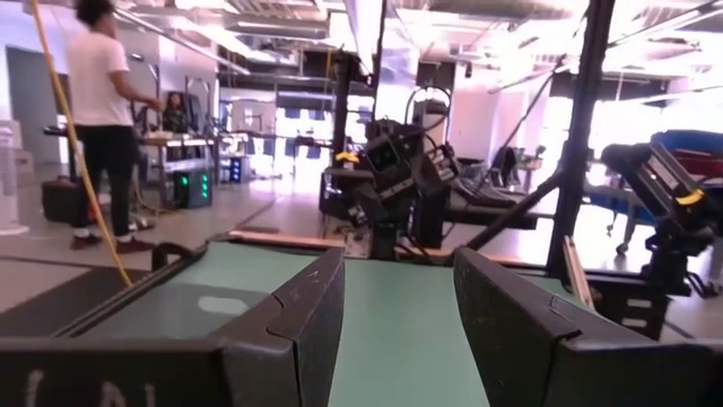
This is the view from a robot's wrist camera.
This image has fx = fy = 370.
Between the surface at x=532, y=52 and the table at x=407, y=322, the nearer to the camera turns out to be the table at x=407, y=322.
Comparing the surface at x=411, y=167 and the surface at x=451, y=207, the smaller distance from the camera belongs to the surface at x=411, y=167.
Measured from the camera, the surface at x=38, y=291 is two hundred twenty-three centimetres away.
Out of the surface at x=44, y=100 and the surface at x=381, y=172, the one further from the camera is the surface at x=44, y=100.
The surface at x=64, y=275 appears at a camera distance of two hundred forty-six centimetres.
The surface at x=381, y=172 lies at a distance from the table at x=407, y=322 of about twenty-three centimetres.
